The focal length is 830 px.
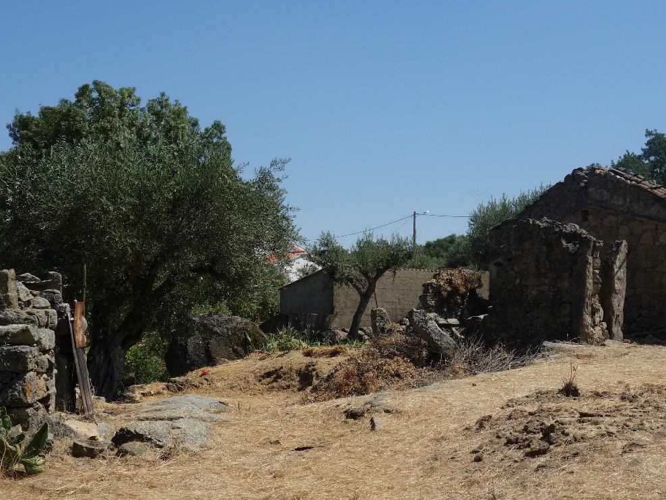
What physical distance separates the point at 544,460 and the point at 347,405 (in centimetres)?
399

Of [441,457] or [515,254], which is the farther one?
[515,254]

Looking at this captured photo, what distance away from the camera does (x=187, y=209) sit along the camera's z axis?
14747mm

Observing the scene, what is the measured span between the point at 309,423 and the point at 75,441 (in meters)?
3.07

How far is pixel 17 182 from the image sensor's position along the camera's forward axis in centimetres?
1548

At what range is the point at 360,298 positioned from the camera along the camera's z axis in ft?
87.8

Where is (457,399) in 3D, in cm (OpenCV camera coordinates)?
(149, 179, 976)

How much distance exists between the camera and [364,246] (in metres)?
26.3

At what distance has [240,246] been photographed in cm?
1520

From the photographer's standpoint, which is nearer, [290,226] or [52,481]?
[52,481]

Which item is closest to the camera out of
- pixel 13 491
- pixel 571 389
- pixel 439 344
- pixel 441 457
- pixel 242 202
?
pixel 13 491

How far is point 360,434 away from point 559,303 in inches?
284

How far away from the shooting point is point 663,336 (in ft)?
56.7

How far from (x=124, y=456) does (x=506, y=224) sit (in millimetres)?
10724

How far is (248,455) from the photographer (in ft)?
26.5

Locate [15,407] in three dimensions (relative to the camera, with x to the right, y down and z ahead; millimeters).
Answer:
(-2918, 1450, 7547)

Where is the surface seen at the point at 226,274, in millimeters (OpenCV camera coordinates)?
(-2016, 476, 15648)

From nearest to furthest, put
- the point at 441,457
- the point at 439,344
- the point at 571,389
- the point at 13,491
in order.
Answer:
1. the point at 13,491
2. the point at 441,457
3. the point at 571,389
4. the point at 439,344

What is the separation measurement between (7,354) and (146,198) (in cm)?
713

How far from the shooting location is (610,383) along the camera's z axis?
10.1 m

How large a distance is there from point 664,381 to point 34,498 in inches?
294

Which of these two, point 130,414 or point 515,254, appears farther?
point 515,254

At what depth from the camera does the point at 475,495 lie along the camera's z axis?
6.24 metres
